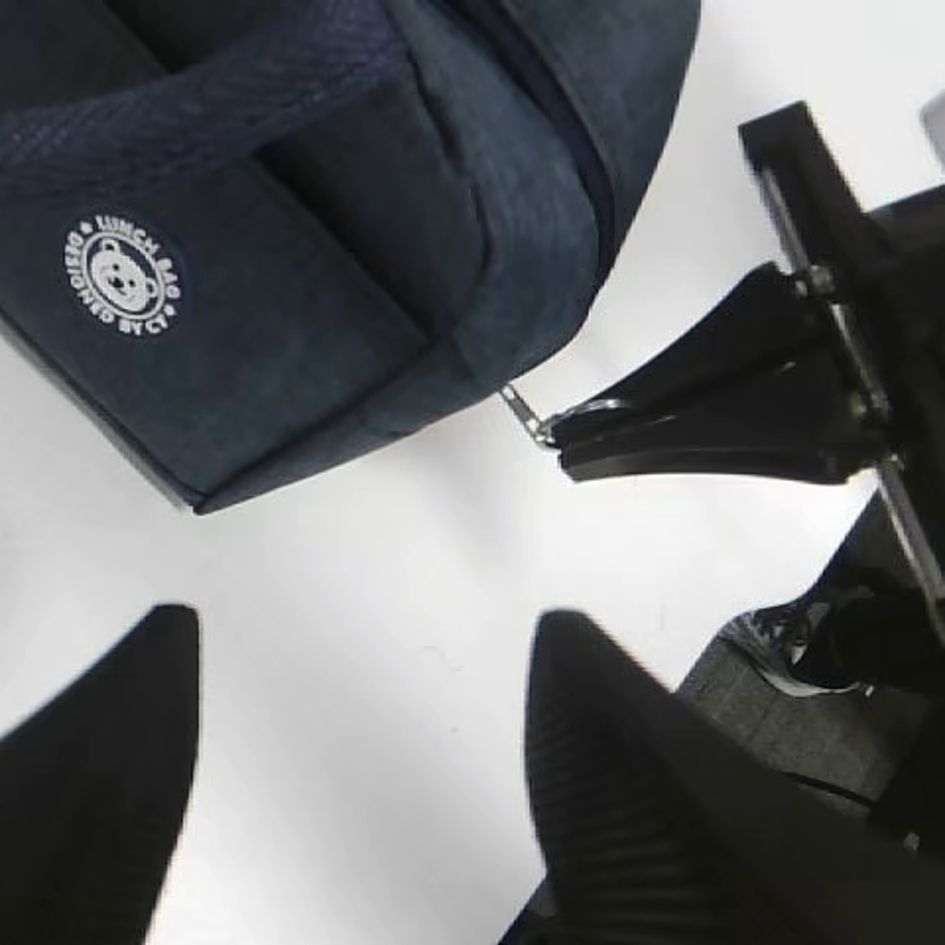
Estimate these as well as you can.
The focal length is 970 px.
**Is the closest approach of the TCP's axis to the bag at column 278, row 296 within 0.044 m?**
Yes.

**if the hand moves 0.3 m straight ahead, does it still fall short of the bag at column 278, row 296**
No.

